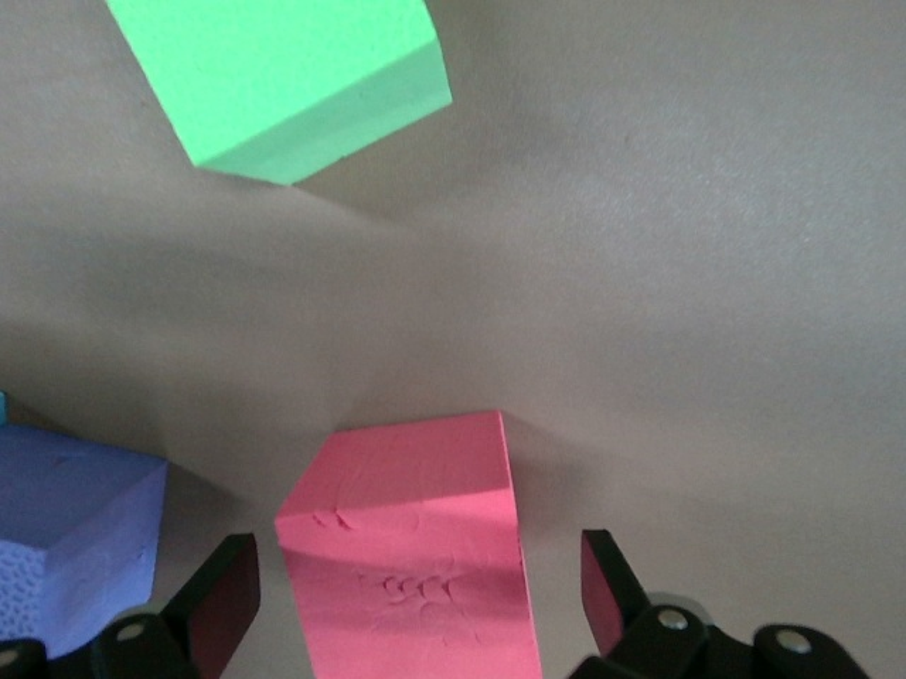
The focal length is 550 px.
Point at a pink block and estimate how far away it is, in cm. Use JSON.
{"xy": [398, 529], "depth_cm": 13.8}
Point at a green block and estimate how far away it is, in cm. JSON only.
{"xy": [272, 88], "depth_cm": 11.5}
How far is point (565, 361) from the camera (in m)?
0.188
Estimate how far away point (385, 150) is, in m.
0.176
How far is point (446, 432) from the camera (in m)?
0.180
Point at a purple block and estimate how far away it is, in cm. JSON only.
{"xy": [79, 501], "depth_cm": 16.7}
